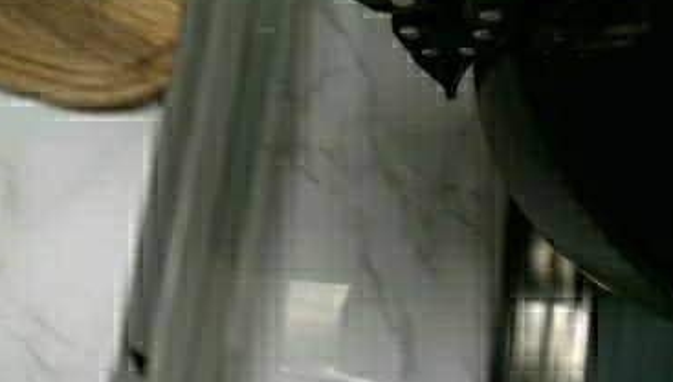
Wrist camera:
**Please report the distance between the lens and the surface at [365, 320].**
11.3 inches.

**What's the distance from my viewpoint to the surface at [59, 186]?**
11.0 inches.

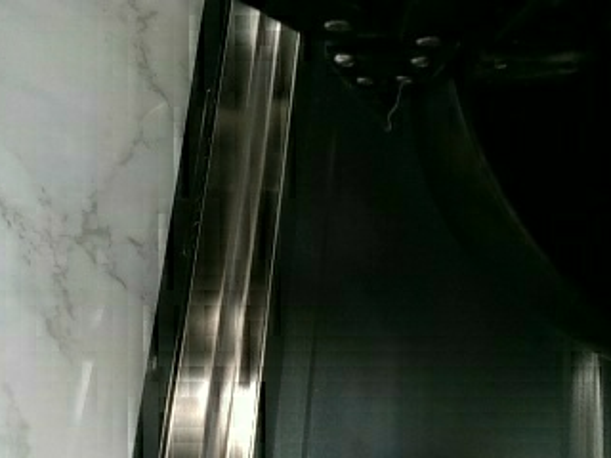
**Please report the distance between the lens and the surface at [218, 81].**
9.0 inches.

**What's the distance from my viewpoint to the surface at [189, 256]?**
8.6 inches.

